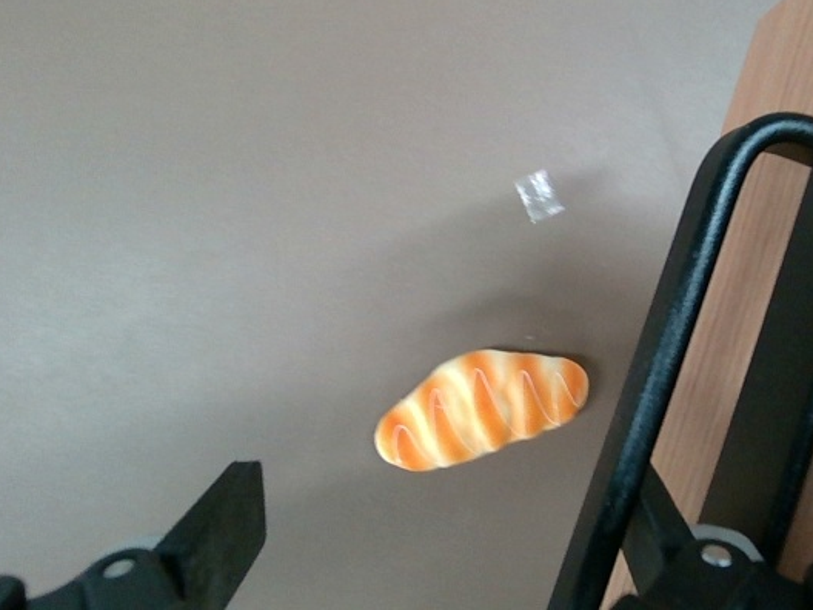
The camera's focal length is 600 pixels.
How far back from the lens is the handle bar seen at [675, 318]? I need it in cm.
11.6 cm.
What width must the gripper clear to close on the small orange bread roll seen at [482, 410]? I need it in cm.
6.0 cm.
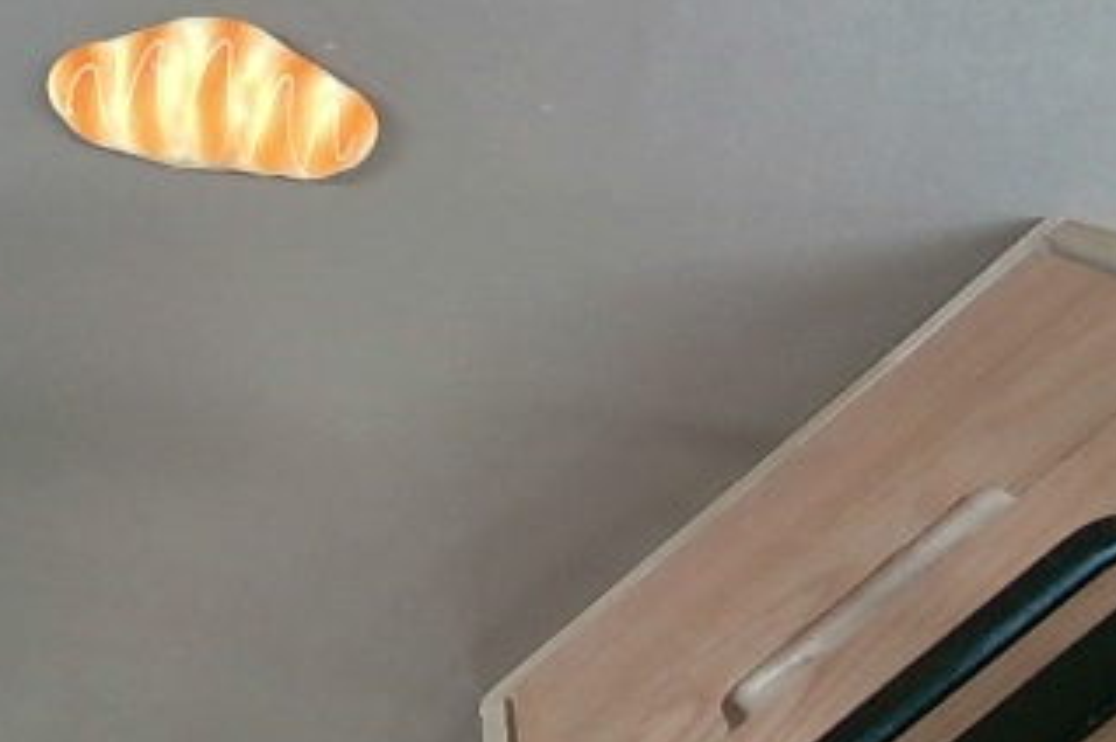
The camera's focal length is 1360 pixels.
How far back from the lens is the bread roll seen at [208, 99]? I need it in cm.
55.1 cm.
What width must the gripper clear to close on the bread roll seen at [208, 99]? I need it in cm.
6.1 cm.
